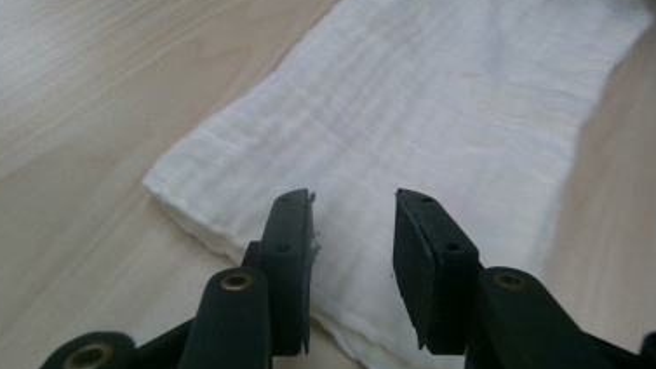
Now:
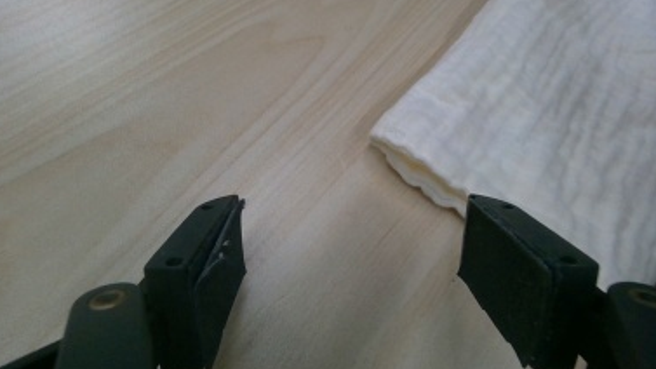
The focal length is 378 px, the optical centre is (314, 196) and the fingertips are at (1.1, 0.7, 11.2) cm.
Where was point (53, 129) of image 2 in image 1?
out of view
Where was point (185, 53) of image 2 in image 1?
[120, 74]
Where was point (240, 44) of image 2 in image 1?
[172, 62]
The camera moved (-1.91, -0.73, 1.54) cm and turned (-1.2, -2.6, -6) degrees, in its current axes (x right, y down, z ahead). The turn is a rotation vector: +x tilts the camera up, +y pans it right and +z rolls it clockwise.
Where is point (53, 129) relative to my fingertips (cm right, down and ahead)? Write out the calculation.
In image 1: out of view, so can't triangulate
Estimated depth ≈ 12.3 cm
Right of the camera = (x − centre x) × depth / focal length = (53 − 314) × 12.3 / 378 = -8.5 cm
Down from the camera = (y − centre y) × depth / focal length = (129 − 196) × 12.3 / 378 = -2.2 cm
From the fingertips = (right, down, depth) − fingertips = (-8.5, -2.2, 12.3) − (1.1, 0.7, 11.2) = (-9.6, -2.9, 1.1) cm
Between the fingers? no
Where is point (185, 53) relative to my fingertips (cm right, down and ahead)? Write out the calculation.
In image 1: (120, 74)
Lens distortion: small
Without the rotation = (120, 74) rotated by (1.2, 2.6, 6) degrees = (154, 49)
Disparity in x = 154 − 185 = -31 px
Pixels from centre = 154 − 314 = -160 px
Depth = (focal length × move right − pixels from centre × move ahead) / disparity = (378 × (-1.91) − (-160) × 1.54) / (-31) = (-721.98 − (-246.4)) / (-31) = -475.58 / (-31) = 15.3 cm
Right of the camera = (x − centre x) × depth / focal length = (185 − 314) × 15.3 / 378 = -5.2 cm
Down from the camera = (y − centre y) × depth / focal length = (53 − 196) × 15.3 / 378 = -5.8 cm
From the fingertips = (right, down, depth) − fingertips = (-5.2, -5.8, 15.3) − (1.1, 0.7, 11.2) = (-6.3, -6.5, 4.1) cm
Between the fingers? no
